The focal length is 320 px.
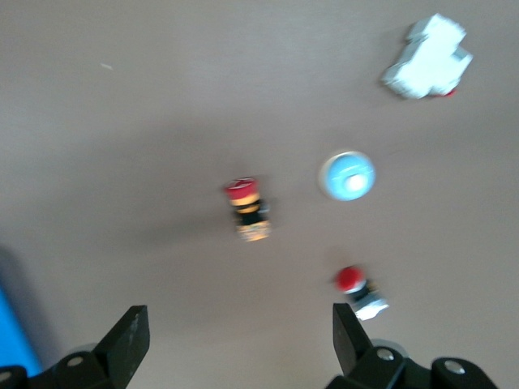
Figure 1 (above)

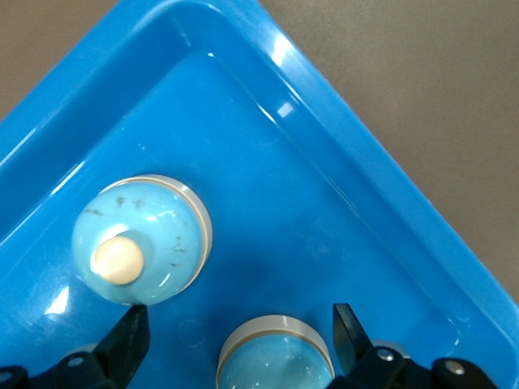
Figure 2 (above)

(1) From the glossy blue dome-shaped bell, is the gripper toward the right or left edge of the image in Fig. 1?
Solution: left
